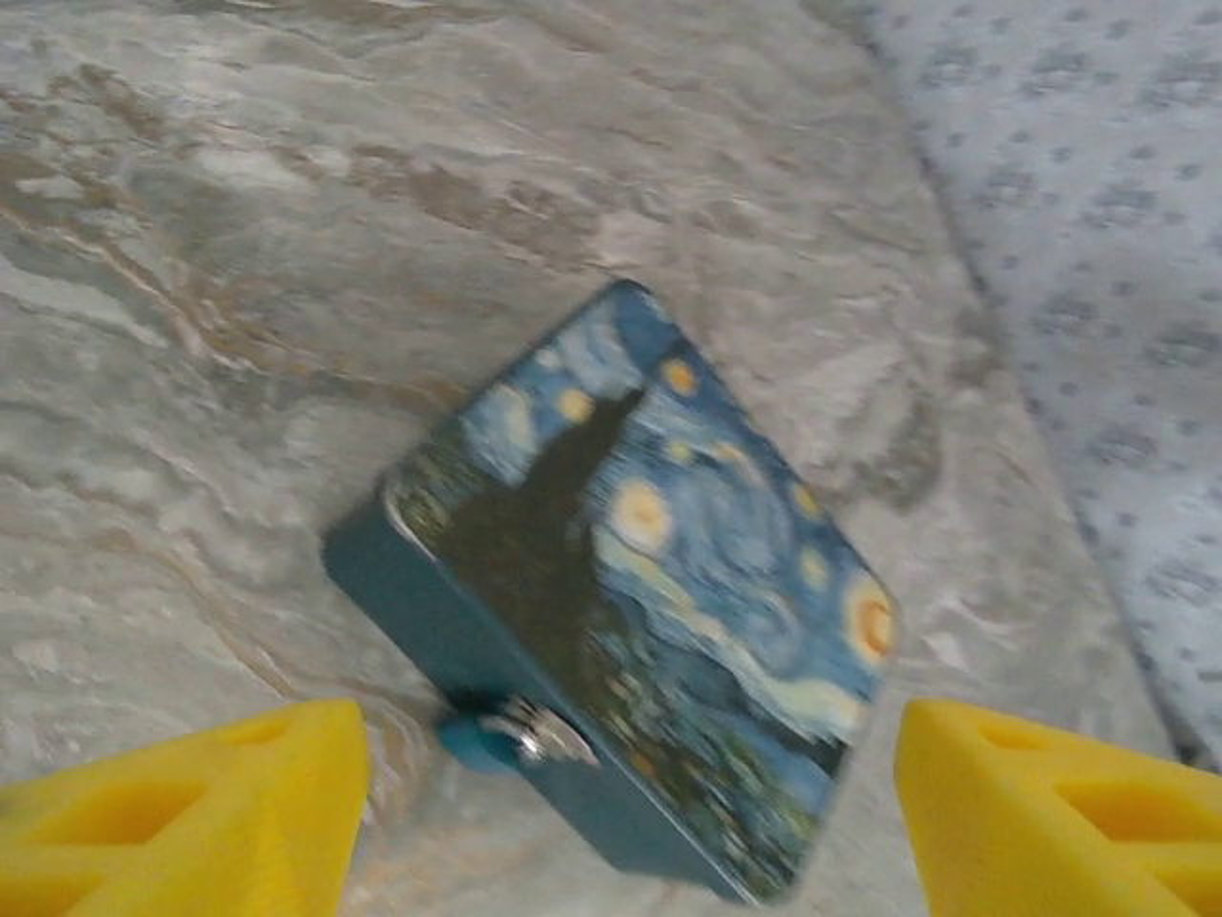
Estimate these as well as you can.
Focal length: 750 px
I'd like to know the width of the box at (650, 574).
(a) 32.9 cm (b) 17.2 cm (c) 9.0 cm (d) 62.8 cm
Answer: b
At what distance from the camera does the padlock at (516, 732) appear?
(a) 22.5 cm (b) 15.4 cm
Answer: a
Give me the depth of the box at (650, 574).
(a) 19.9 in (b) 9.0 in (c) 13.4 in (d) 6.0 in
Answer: b
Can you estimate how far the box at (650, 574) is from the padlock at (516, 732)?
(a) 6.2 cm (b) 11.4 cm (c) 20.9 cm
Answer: a
